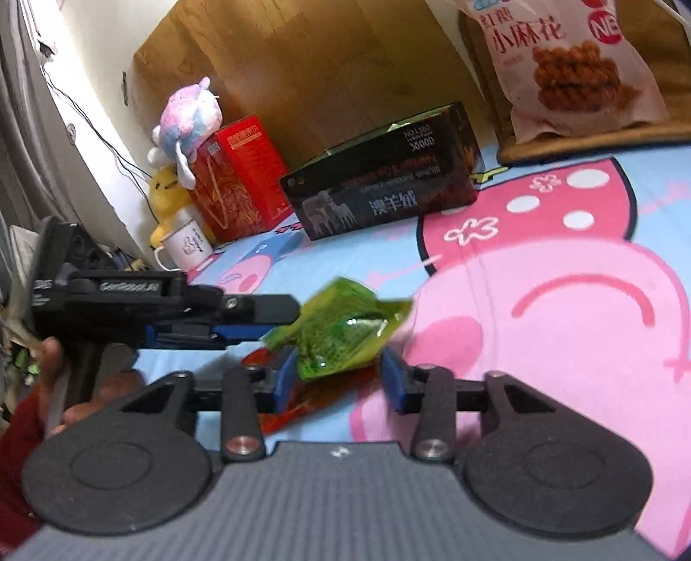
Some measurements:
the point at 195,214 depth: 0.595m.
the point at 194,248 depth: 0.557m.
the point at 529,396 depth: 0.071m.
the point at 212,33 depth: 0.428m.
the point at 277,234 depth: 0.446m.
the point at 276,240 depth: 0.432m.
